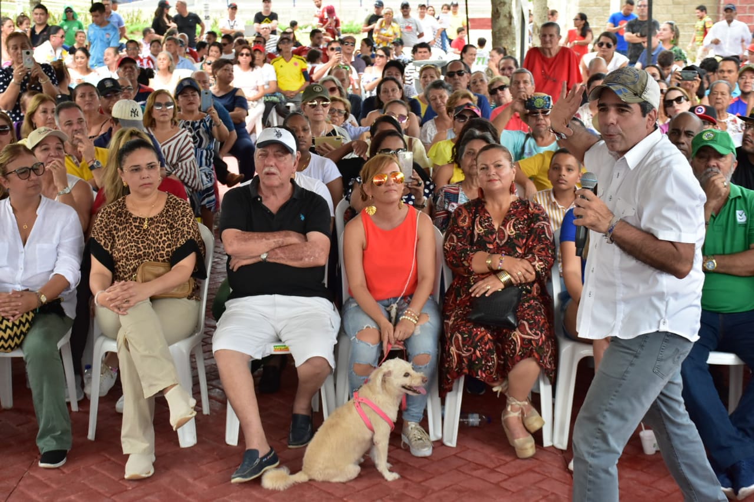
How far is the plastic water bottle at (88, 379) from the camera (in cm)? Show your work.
Edges: (88, 364), (86, 397)
Real size ≈ 19.2 cm
Size in pixels = √((88 − 86)² + (397 − 364)²) = 33 px
Focal length ≈ 840 px
Depth = focal length × real size ÷ size in pixels = 840 × 19.2 ÷ 33 = 488.7 cm
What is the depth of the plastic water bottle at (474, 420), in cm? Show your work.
Edges: (459, 420), (490, 420)
Real size ≈ 16.5 cm
Size in pixels = 490 − 459 = 31 px
Depth = focal length × real size ÷ size in pixels = 840 × 16.5 ÷ 31 = 447.1 cm
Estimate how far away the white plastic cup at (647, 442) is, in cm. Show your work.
Edges: (644, 429), (652, 454)
Real size ≈ 13.1 cm
Size in pixels = √((652 − 644)² + (454 − 429)²) = 26 px
Depth = focal length × real size ÷ size in pixels = 840 × 13.1 ÷ 26 = 423.2 cm
